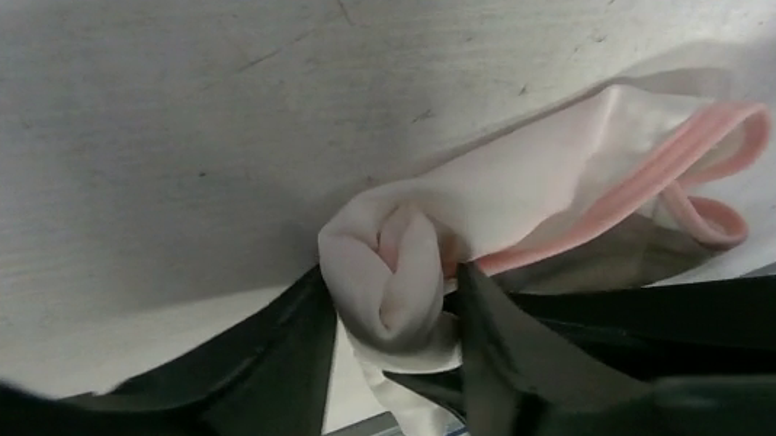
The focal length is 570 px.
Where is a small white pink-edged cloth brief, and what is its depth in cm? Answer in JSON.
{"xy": [541, 191], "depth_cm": 14.3}
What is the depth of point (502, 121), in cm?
13.5
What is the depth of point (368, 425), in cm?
28.8
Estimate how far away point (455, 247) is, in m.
0.14
